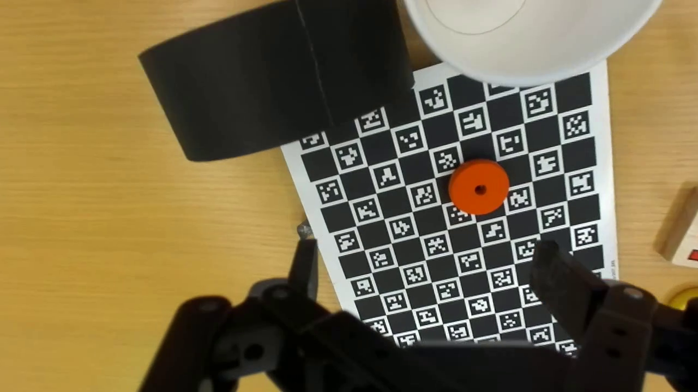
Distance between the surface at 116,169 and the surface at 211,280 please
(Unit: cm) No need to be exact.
11 cm.
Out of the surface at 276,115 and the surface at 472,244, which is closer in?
The surface at 276,115.
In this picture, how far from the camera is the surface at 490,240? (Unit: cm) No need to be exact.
28 cm.
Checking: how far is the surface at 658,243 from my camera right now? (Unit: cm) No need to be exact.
28 cm.
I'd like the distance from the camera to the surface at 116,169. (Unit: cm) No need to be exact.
30 cm.
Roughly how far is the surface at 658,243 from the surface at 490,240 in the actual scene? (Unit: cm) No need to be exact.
12 cm.
